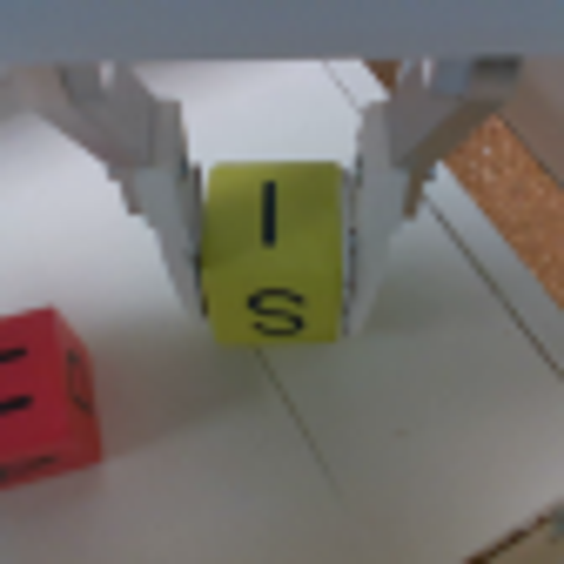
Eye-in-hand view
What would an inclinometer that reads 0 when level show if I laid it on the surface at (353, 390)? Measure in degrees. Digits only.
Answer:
0
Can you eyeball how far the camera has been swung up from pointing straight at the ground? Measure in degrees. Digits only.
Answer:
26
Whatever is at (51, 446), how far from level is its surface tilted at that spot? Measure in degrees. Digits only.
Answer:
90
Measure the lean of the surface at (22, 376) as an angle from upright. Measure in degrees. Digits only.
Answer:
89
